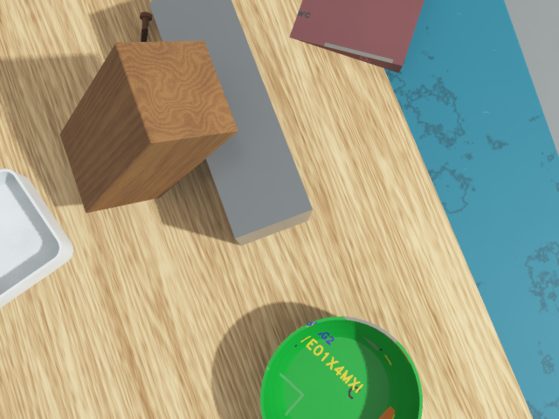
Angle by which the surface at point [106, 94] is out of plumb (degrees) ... 36
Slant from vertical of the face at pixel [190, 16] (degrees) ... 90
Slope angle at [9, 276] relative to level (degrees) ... 0
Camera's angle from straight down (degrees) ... 8
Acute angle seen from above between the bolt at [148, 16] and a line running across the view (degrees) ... 87
